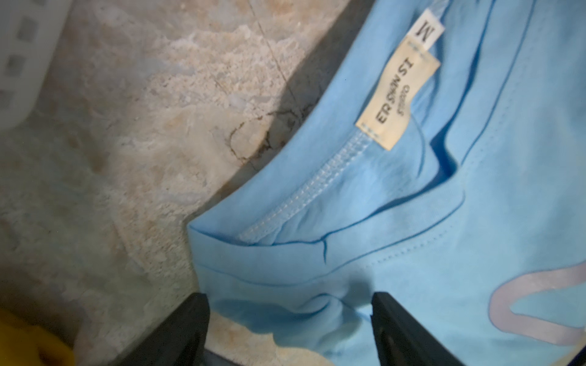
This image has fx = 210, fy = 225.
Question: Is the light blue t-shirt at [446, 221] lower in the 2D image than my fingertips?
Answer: no

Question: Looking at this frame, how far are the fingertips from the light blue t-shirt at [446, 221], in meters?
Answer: 0.078

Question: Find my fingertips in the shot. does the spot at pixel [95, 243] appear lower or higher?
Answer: higher

